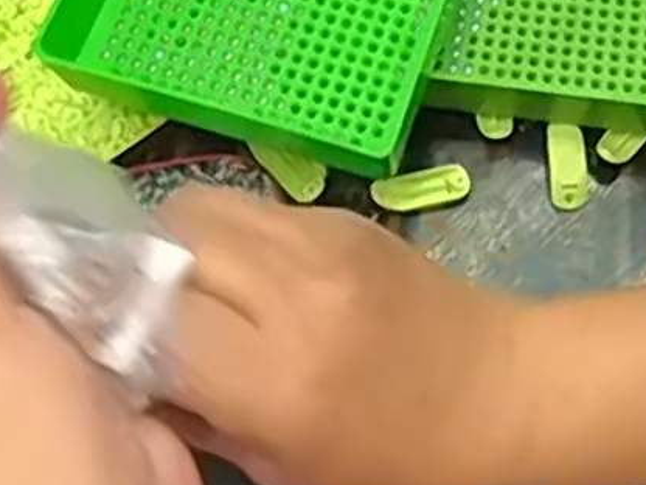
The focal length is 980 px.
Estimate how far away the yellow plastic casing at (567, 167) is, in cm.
42.8
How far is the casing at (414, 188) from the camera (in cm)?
42.5
